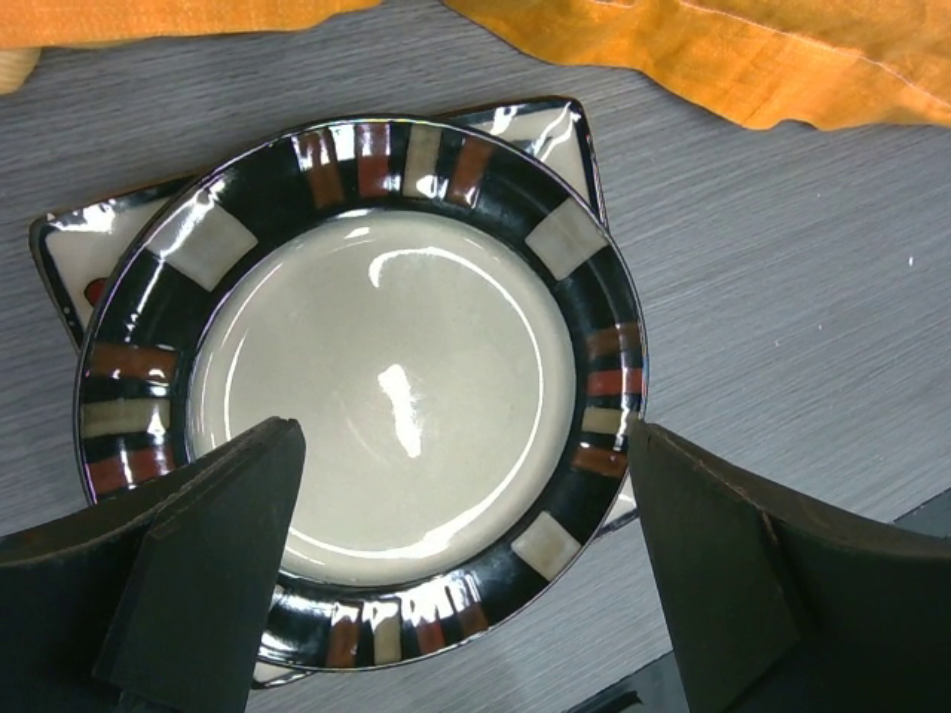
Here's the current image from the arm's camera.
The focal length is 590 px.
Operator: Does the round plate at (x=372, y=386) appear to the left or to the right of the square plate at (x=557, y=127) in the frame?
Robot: Left
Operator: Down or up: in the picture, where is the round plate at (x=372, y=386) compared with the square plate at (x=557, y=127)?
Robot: Down
